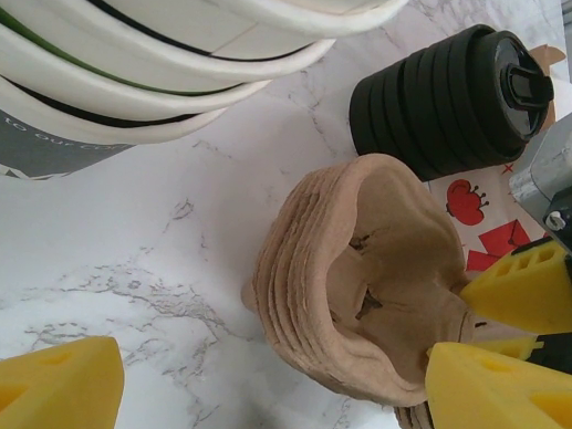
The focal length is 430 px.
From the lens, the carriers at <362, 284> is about 24 cm away.
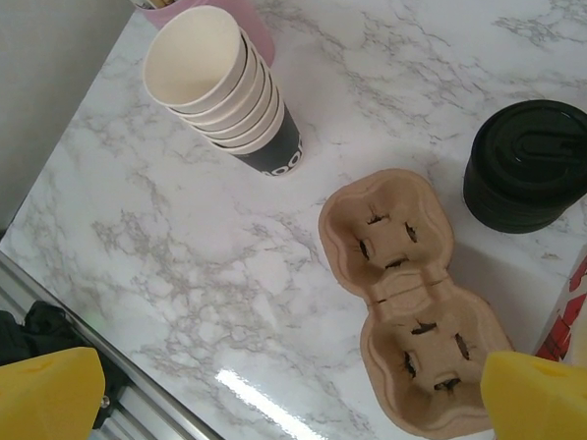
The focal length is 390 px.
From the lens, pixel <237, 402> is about 41 cm away.
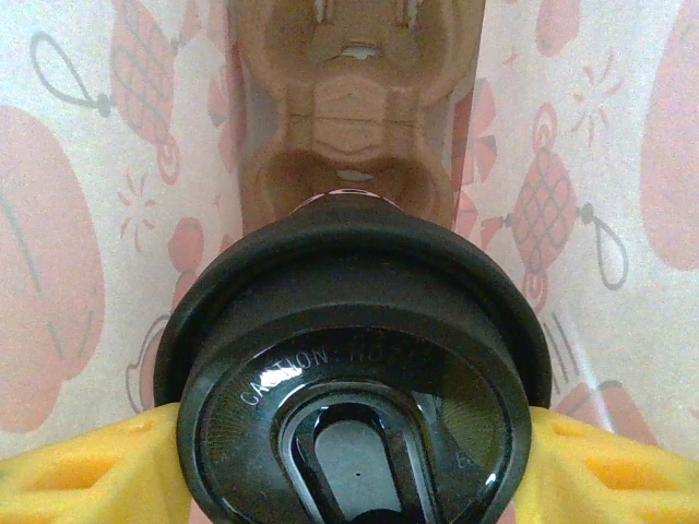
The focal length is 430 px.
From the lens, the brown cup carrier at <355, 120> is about 20 cm away.
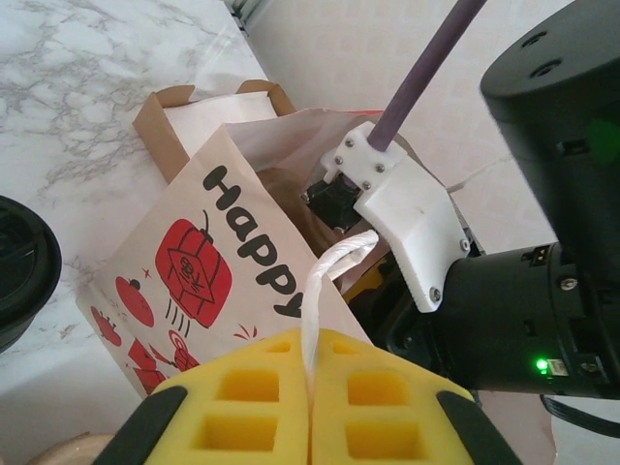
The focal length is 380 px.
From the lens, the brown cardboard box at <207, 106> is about 46 cm away.
